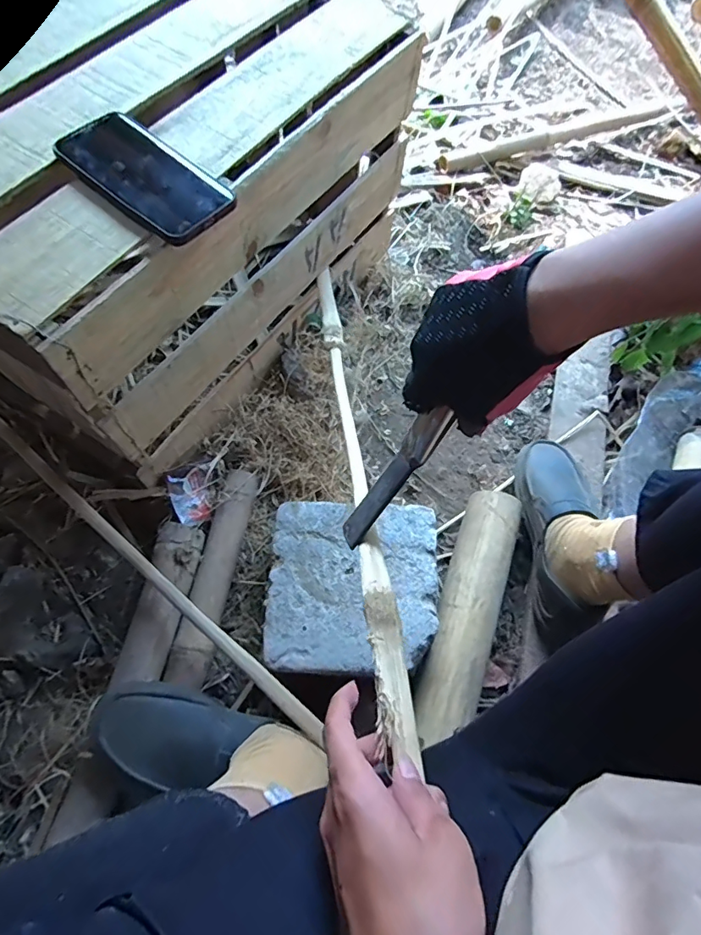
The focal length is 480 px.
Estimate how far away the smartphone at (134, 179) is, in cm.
43.9
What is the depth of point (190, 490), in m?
0.648
